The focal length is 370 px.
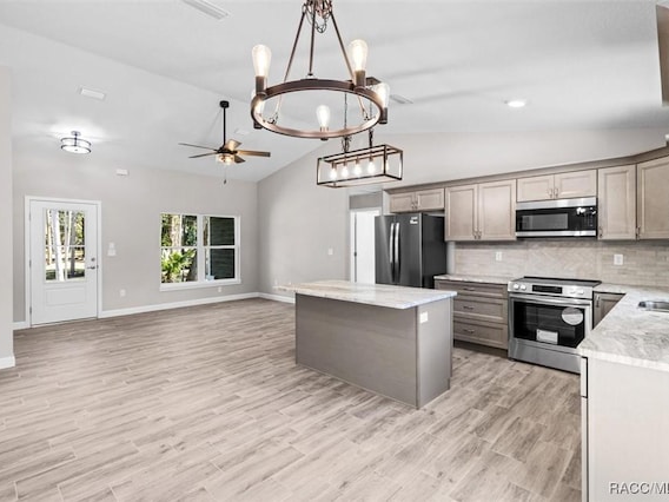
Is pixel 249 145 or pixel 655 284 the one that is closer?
pixel 655 284

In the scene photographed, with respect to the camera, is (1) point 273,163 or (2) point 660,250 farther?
(1) point 273,163

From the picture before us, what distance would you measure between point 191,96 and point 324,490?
15.7ft

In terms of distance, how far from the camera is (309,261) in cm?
764

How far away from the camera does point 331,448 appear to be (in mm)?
2408

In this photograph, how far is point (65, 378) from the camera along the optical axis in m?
3.55

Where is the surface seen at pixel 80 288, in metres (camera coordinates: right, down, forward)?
(-4.38, 0.64, 6.14)

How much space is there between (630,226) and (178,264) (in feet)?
23.9

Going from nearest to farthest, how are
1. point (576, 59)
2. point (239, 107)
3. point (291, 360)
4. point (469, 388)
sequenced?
point (576, 59) → point (469, 388) → point (291, 360) → point (239, 107)

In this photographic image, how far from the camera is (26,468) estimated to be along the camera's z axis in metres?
2.13

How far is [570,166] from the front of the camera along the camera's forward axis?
4096mm

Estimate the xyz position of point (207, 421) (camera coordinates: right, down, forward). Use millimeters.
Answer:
(-967, 1294, 2752)

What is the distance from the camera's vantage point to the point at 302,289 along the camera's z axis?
3.65 meters

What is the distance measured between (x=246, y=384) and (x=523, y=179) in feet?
12.6

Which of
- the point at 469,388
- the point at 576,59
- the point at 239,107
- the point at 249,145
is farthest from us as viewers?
the point at 249,145

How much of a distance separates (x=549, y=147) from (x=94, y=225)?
23.3 ft

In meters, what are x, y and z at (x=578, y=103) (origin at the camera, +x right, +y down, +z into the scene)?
(2.28, -1.38, 3.53)

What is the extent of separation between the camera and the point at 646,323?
6.74ft

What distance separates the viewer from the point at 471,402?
3129 millimetres

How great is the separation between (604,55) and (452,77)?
1117 millimetres

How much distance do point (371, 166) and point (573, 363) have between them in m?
2.83

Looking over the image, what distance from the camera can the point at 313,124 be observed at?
594 cm
